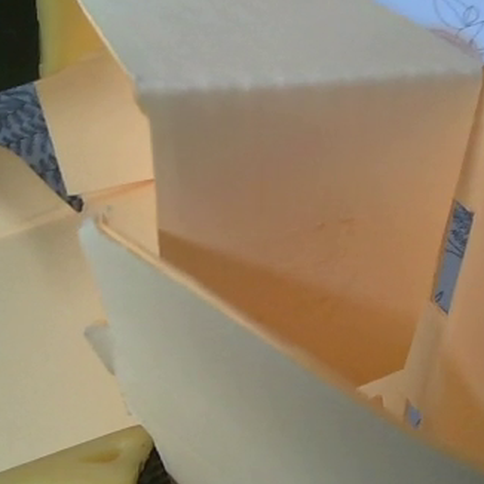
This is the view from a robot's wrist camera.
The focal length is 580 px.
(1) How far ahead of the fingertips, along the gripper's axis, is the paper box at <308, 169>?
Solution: 0.006 m.
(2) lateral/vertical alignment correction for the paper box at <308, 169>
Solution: 0.000 m right, then 0.045 m up.
